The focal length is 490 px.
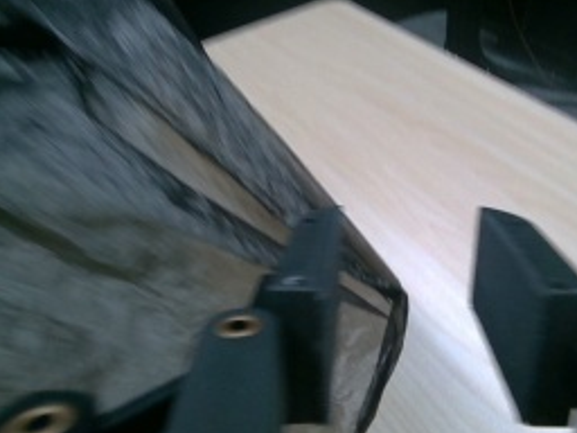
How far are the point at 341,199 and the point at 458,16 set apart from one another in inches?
55.01

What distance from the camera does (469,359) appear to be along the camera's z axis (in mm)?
273

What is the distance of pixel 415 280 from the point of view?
1.037ft

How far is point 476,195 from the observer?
0.360 meters

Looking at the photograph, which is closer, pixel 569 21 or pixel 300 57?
pixel 300 57

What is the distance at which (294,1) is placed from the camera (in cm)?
129.3

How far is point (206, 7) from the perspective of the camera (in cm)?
119.9

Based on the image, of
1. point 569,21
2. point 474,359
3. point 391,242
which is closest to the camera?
point 474,359

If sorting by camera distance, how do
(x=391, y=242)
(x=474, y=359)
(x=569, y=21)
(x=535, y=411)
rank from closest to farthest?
(x=535, y=411)
(x=474, y=359)
(x=391, y=242)
(x=569, y=21)

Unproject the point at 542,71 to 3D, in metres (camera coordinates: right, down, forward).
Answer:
(0.869, -0.500, 1.566)

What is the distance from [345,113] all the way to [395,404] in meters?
0.281

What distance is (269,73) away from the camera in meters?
0.535

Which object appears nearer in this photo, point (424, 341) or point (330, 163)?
point (424, 341)

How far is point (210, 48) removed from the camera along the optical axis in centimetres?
59.6

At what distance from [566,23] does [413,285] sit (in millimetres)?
1512

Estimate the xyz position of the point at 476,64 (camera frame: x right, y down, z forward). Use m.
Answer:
(0.652, -0.529, 1.616)

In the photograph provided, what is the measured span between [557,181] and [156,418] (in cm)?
37.0

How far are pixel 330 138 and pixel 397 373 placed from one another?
22.9 centimetres

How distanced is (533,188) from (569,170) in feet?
0.123

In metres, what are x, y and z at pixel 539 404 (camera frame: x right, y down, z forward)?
(0.039, 0.029, 0.071)

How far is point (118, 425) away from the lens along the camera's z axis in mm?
65

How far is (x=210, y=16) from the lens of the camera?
47.86 inches

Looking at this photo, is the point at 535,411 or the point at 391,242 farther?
the point at 391,242
